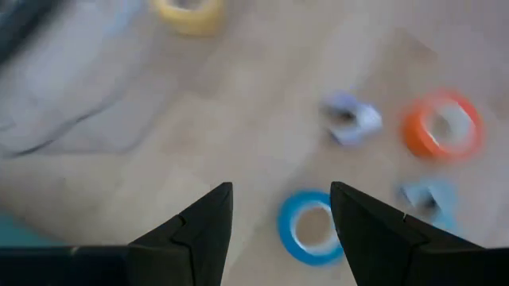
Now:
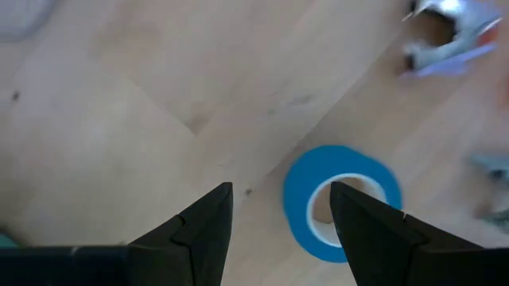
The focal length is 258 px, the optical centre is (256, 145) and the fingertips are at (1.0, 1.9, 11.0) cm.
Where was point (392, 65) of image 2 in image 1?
[326, 140]
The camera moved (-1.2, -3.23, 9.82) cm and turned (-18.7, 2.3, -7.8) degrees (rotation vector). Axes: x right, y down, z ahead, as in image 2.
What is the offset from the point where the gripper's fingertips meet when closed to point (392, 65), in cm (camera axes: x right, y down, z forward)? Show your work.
Match in image 1: (326, 140)
Lens distortion: small
Without the rotation = (326, 140) rotated by (18.7, -2.3, 7.8) degrees = (324, 63)
Parallax in x = 324 − 392 = -68 px
Pixels from centre = 324 − 256 = 68 px
Depth = (focal length × move right − pixels from centre × move ahead) / parallax = (258 × (-1.2) − 68 × 9.82) / (-68) = (-309.6 − 667.76) / (-68) = -977.36 / (-68) = 14.4 cm
Right of the camera = (x − centre x) × depth / focal length = (392 − 256) × 14.4 / 258 = 7.6 cm
Down from the camera = (y − centre y) × depth / focal length = (65 − 145) × 14.4 / 258 = -4.5 cm
From the fingertips = (right, down, depth) − fingertips = (7.6, -4.5, 14.4) − (1.0, 1.9, 11.0) = (6.6, -6.4, 3.4) cm
Between the fingers? no
